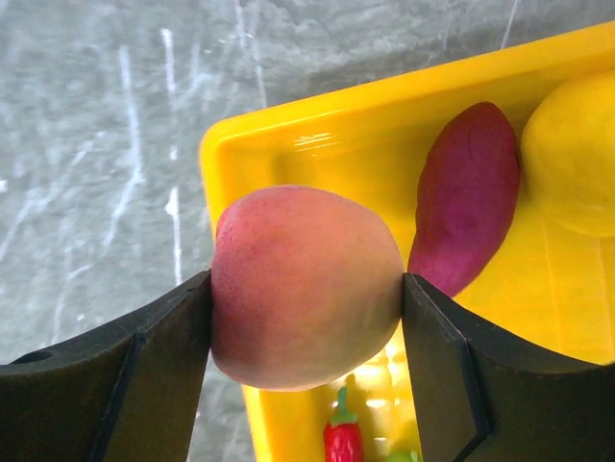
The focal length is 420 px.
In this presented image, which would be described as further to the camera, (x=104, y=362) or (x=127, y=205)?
(x=127, y=205)

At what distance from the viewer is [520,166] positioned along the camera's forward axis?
0.662ft

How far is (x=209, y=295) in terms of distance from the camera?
13.2cm

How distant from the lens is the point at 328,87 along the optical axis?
0.263m

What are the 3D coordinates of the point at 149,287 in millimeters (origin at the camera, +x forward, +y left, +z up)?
(328, 122, -43)

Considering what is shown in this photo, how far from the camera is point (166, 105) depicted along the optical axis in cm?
30.4

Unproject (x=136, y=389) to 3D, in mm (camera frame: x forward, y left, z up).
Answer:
(83, 33, -31)

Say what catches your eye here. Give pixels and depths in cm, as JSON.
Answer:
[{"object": "peach", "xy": [297, 261], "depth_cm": 12.2}]

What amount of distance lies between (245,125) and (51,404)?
17.8 centimetres

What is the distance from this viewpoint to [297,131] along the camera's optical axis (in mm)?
221

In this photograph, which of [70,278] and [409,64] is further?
[70,278]

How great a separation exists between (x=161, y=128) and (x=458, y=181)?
0.216 meters

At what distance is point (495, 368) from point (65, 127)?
1.206 ft

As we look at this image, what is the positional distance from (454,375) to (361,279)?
0.048 metres

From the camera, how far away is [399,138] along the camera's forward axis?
247 millimetres

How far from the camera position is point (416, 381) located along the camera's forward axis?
4.64 inches

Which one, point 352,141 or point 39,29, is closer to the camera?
point 352,141

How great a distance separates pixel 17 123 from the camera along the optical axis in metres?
0.355
